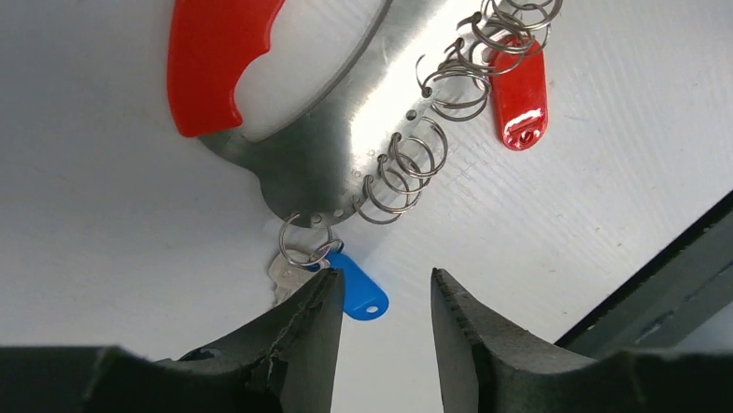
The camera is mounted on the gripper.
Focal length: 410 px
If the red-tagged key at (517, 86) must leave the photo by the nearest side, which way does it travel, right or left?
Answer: right
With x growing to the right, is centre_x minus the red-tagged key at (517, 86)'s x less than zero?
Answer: yes
